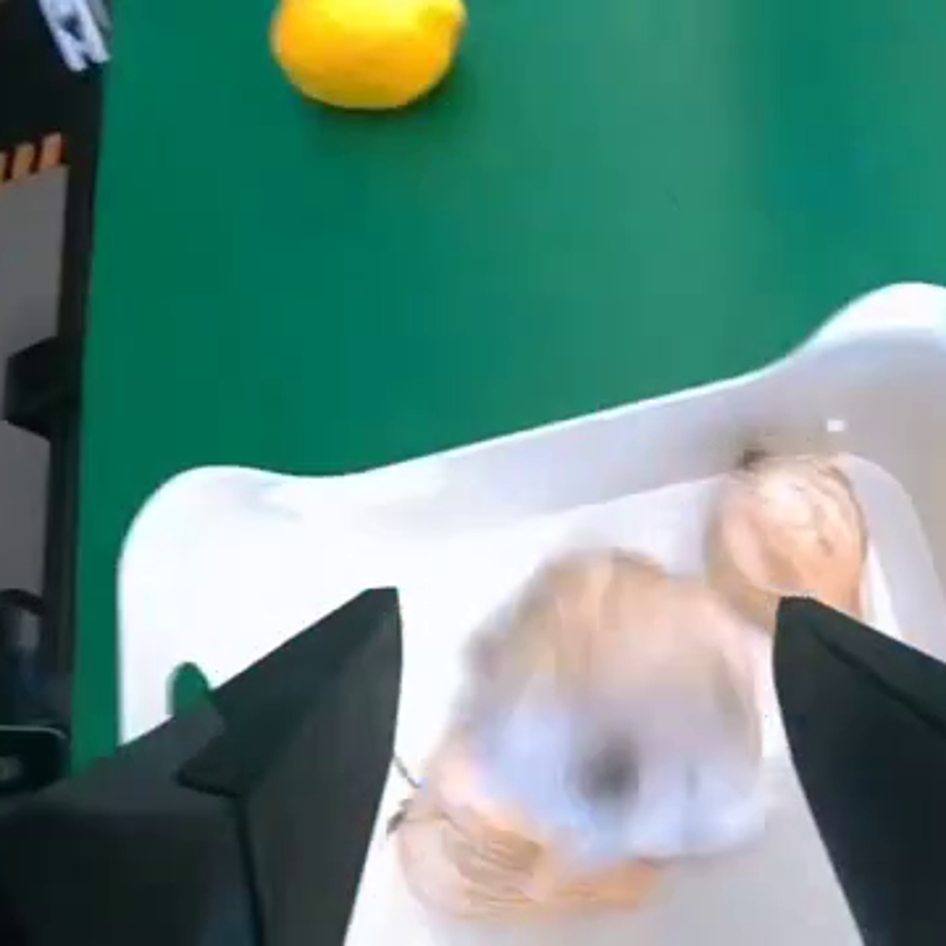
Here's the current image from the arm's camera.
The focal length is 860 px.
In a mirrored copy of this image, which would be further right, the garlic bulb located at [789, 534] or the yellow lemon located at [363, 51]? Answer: The yellow lemon
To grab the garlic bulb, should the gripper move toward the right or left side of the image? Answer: Right
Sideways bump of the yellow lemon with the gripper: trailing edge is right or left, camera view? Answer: Right
